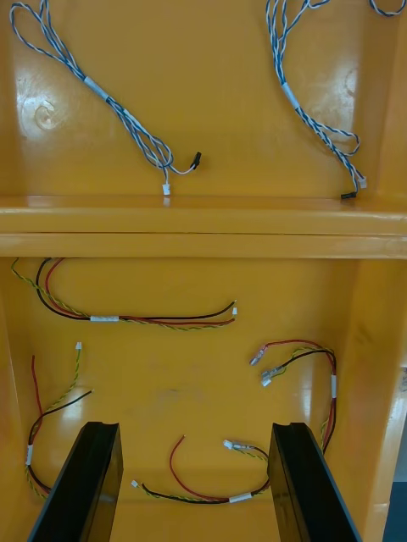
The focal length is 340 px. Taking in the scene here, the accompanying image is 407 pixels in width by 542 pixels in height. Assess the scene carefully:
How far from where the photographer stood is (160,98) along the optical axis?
24.2 centimetres

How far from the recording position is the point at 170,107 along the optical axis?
0.800 ft

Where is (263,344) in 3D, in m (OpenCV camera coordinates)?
(0.059, 0.065, 0.297)

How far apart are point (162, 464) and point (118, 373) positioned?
110 millimetres

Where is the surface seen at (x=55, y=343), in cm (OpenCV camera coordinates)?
(-12.3, 6.4, 29.2)

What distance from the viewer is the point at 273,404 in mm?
314

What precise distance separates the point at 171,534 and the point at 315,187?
13.71 inches

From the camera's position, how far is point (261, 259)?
278mm

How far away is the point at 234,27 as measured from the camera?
0.23m

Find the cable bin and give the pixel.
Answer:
[170, 373]

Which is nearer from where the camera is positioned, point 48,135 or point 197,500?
point 48,135

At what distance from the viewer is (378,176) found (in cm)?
25.9

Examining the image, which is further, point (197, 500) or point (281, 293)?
point (197, 500)

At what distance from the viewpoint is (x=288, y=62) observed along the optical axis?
238mm

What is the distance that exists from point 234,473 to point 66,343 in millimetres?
212

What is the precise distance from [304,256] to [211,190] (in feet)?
0.30

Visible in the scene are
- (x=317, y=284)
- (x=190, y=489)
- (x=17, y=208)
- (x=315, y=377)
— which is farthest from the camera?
(x=190, y=489)

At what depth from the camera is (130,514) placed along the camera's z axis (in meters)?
0.34
